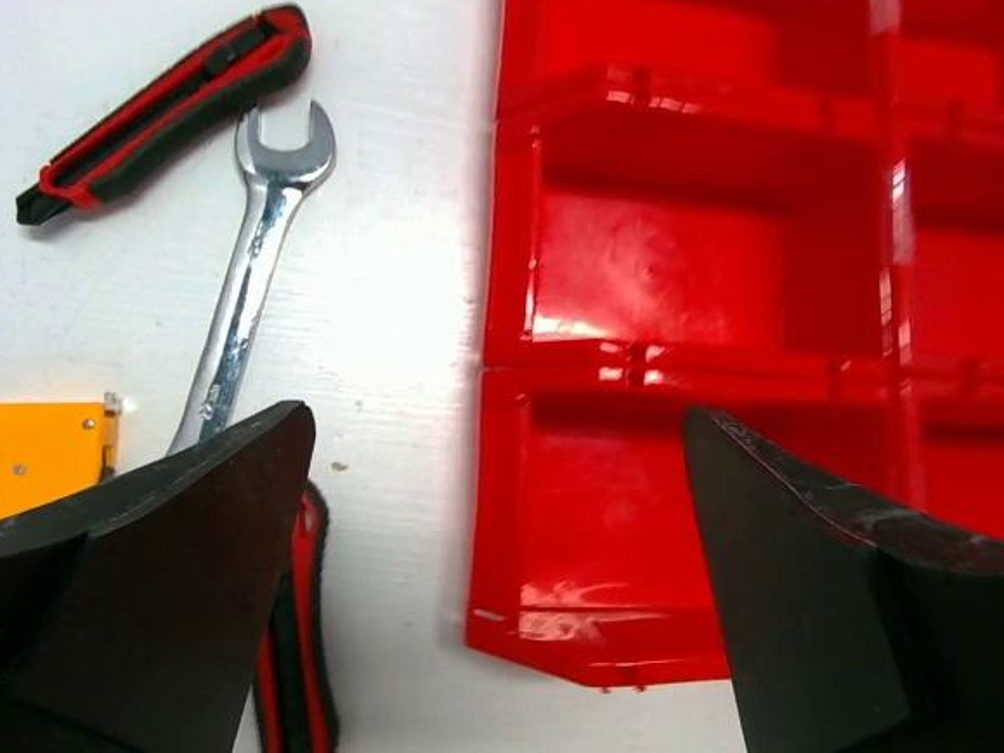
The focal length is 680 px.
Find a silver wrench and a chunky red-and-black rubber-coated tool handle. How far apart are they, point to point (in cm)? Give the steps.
Silver wrench: pixel (280, 179), depth ≈ 33.1 cm
Chunky red-and-black rubber-coated tool handle: pixel (260, 54), depth ≈ 32.1 cm
Difference across the image ≈ 5.8 cm
Depth difference = 33.1 - 32.1 = 1.0 cm
Distance = √(difference across the image² + depth difference²) = √(5.8² + 1.0²) = 5.9 cm
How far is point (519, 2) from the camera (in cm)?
33.0
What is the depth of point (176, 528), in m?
0.09
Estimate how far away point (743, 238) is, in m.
0.37
